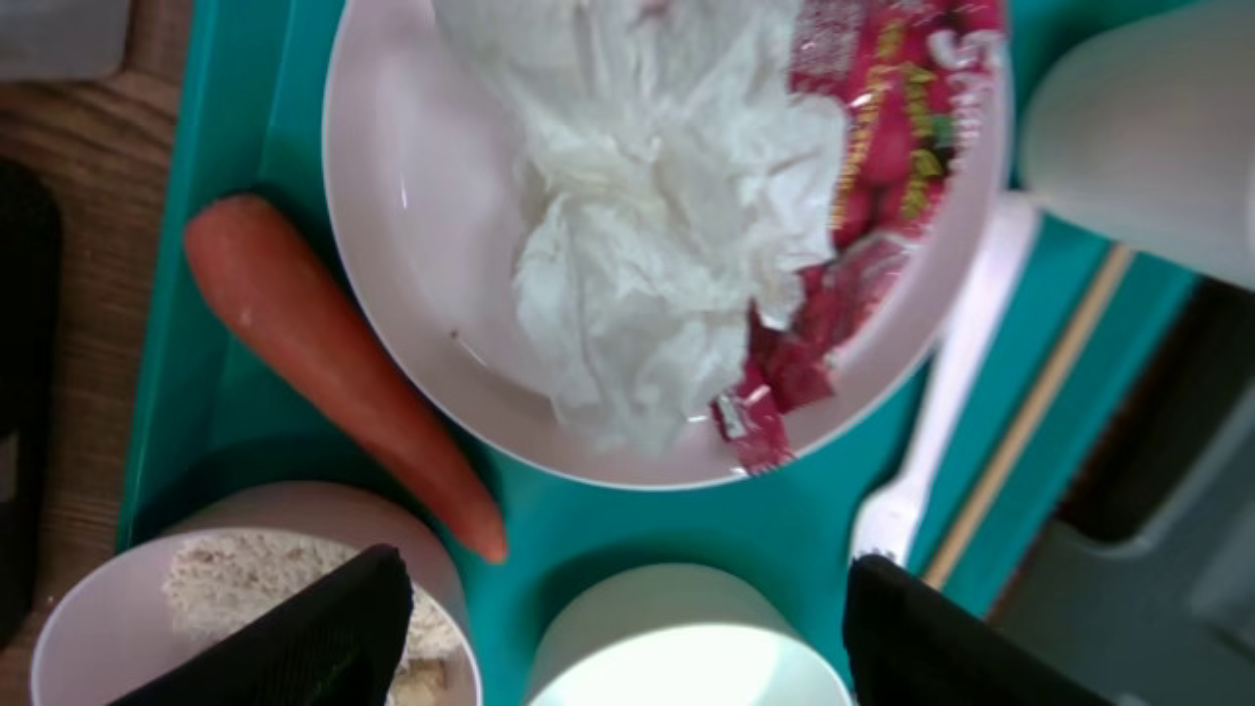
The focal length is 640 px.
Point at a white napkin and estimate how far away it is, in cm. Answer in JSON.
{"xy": [681, 159], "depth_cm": 14.8}
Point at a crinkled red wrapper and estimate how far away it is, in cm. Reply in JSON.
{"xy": [891, 55], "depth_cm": 13.9}
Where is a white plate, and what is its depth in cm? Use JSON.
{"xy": [416, 126], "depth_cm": 17.5}
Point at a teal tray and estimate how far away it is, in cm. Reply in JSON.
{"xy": [228, 434], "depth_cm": 20.2}
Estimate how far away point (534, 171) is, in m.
0.151
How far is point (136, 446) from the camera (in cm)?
18.5
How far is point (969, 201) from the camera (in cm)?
18.6
